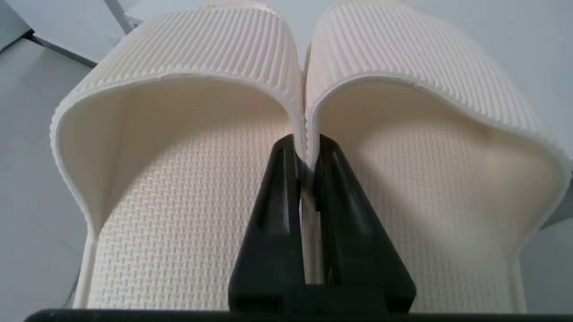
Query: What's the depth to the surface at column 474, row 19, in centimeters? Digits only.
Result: 35
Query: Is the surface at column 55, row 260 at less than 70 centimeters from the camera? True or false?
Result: false
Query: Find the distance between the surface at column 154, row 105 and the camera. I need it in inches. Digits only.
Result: 8
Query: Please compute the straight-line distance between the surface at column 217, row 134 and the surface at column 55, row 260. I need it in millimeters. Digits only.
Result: 1316
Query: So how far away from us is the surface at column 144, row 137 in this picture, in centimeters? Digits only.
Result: 20
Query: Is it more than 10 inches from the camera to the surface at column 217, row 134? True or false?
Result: false
